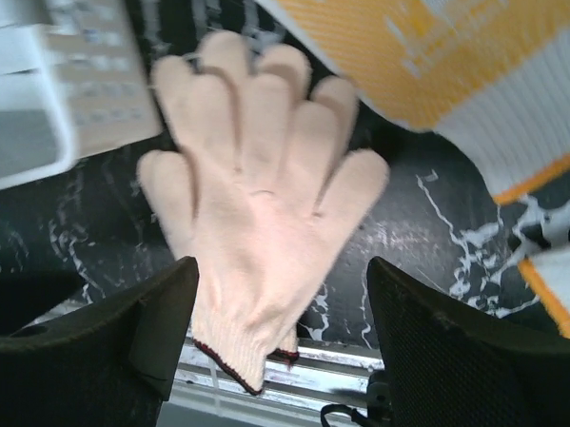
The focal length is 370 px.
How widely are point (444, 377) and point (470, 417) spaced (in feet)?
0.034

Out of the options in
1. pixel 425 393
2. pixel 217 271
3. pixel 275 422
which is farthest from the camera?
pixel 275 422

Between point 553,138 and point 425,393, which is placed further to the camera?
point 553,138

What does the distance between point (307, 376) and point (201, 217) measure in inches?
5.79

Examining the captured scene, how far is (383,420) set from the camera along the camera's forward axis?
0.267 metres

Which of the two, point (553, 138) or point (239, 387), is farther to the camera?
point (239, 387)

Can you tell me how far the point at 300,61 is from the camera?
204mm

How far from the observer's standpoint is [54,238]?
13.24 inches

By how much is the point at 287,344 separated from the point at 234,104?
0.162m

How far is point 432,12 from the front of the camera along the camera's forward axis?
17.5 centimetres

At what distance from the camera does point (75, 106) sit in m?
0.183

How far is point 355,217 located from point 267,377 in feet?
0.565

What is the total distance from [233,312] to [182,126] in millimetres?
130

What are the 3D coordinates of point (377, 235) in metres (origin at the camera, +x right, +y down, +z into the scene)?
(0.057, 0.013, 0.228)

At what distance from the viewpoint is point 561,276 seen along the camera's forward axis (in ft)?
0.605

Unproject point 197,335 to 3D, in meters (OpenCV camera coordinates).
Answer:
(-0.069, 0.096, 0.294)

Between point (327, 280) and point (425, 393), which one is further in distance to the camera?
point (327, 280)

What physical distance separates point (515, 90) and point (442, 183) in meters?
0.056

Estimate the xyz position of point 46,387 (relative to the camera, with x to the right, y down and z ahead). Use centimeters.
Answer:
(-3.6, 2.6, 5.5)

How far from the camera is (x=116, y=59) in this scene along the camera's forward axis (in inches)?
8.71

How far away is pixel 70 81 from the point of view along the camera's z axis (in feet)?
0.602

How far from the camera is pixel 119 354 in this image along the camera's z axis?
7.8 cm

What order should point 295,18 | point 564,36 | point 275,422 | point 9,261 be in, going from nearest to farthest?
point 564,36, point 295,18, point 275,422, point 9,261
